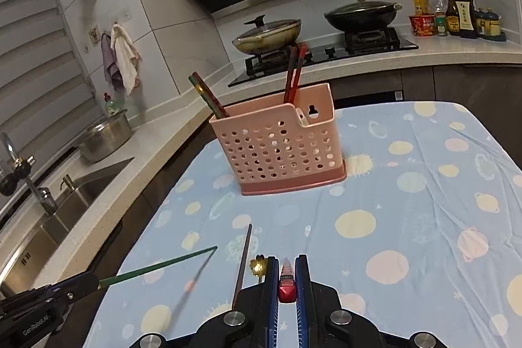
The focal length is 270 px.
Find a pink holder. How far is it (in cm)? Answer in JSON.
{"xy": [272, 154], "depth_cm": 40.8}
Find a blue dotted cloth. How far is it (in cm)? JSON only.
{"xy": [435, 235], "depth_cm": 29.0}
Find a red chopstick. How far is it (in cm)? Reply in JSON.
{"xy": [304, 49], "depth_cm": 36.3}
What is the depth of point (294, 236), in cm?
36.2
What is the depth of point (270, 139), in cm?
39.1
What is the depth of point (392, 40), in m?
0.890
